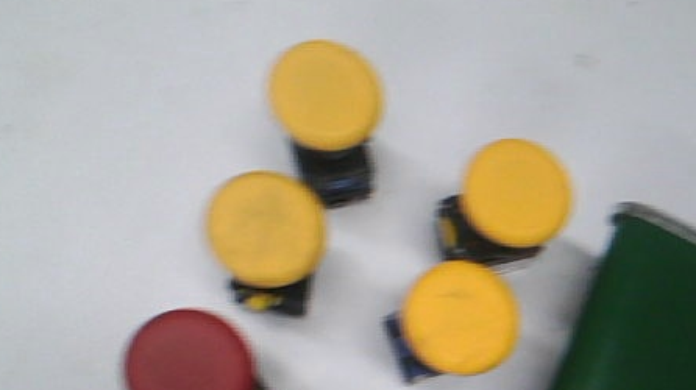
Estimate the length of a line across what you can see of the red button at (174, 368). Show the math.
Real span ≈ 3.7 cm
Endpoints: (125, 368), (253, 368)
Span in the image = 253 − 125 = 128 px
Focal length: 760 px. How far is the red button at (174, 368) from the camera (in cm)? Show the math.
Depth = focal length × real span ÷ span in the image = 760 × 3.7 ÷ 128 = 22.0 cm
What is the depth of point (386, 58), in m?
0.345
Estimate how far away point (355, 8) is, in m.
0.347
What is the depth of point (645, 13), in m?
0.369
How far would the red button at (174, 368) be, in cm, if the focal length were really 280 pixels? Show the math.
Depth = focal length × real span ÷ span in the image = 280 × 3.7 ÷ 128 = 8.1 cm
